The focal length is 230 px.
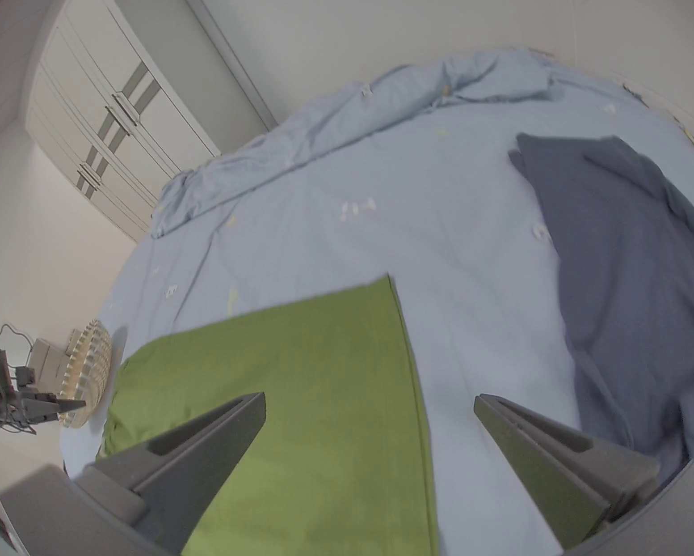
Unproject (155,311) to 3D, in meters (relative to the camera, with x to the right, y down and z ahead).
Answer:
(-0.386, 0.064, 0.391)

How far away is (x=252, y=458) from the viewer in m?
0.16

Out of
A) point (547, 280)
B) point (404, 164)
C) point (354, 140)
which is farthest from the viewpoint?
point (354, 140)

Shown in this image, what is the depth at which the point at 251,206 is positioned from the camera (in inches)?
17.79

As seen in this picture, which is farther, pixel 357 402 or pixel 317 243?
pixel 317 243

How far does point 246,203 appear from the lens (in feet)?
1.56

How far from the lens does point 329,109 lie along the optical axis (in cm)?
48.3

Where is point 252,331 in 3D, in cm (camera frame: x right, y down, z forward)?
(-10.3, 5.7, 24.0)

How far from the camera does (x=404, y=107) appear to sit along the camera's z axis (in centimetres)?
40.7

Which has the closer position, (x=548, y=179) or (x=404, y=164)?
(x=548, y=179)

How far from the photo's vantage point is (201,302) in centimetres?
32.3

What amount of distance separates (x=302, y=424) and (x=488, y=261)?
0.20m

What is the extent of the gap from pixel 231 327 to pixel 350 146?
393mm

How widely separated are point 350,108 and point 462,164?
31.5 centimetres

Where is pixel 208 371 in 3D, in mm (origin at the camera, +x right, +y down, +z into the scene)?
(-159, 104, 233)

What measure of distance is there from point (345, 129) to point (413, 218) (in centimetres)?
32.1

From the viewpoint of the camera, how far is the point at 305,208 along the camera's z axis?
34.6cm

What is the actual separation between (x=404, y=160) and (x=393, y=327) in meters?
0.26

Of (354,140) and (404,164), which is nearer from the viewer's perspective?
(404,164)

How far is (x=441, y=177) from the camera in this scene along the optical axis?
26.3 cm

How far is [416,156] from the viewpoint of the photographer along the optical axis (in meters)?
0.32

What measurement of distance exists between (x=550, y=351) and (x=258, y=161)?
2.105 ft

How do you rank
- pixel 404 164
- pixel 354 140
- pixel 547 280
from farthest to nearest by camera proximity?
pixel 354 140 → pixel 404 164 → pixel 547 280
